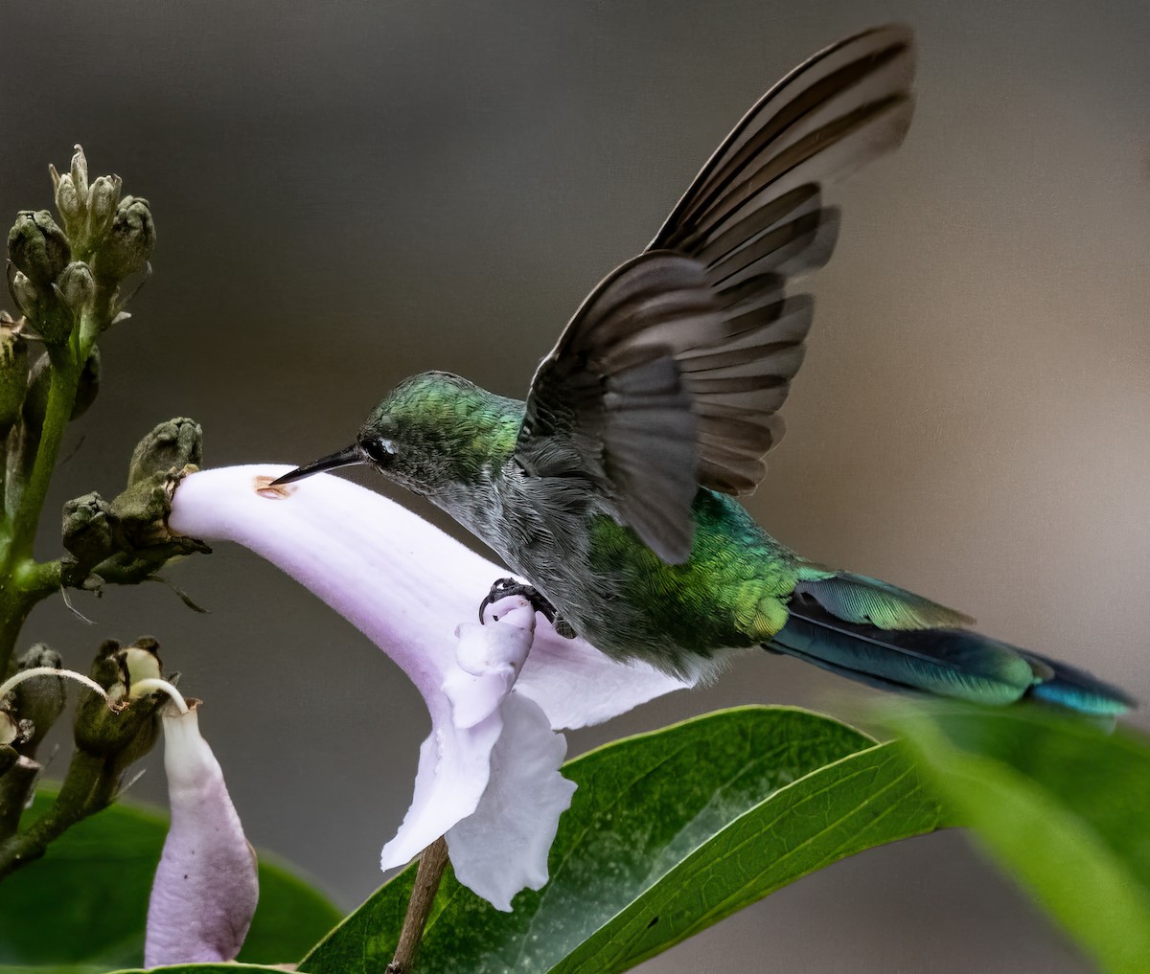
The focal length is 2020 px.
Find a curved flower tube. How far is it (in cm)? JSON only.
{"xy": [444, 659], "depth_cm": 22.5}
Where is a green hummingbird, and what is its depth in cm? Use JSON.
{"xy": [701, 426], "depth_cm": 23.5}
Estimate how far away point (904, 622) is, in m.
0.222
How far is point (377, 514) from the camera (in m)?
0.235
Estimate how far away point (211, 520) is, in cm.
22.8
